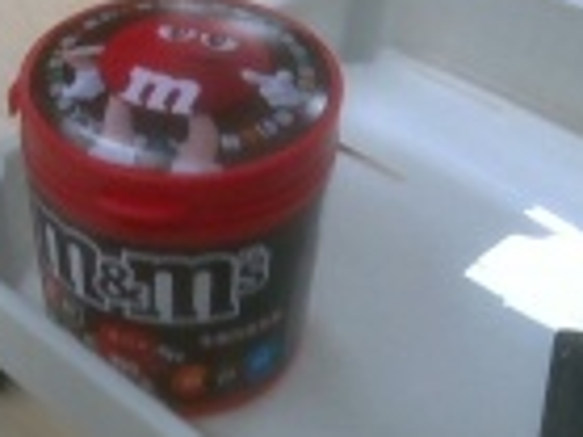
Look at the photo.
Q: Pixel (455, 342) further away than the tub near (178, 199)?
A: yes
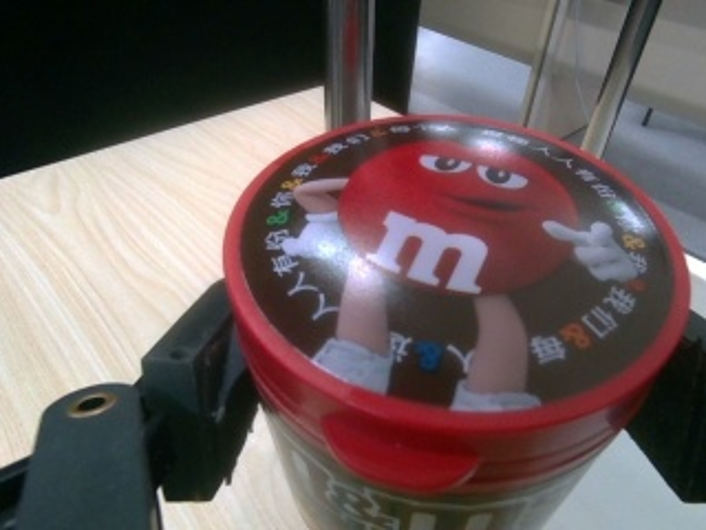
Q: Pixel (206, 228) further away than pixel (265, 279)?
A: yes
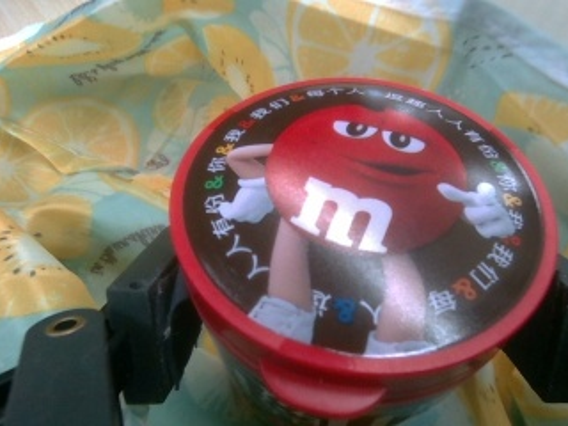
Q: Pixel (41, 210) further away than the red-lidded tub near (361, 231)?
A: yes
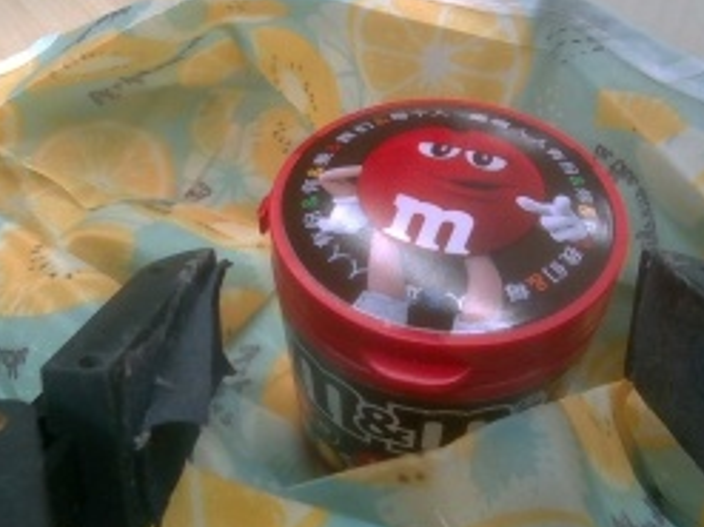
Q: The lemon-print bag near (52, 160) further away than the red-lidded candy tub near (443, 280)?
A: yes
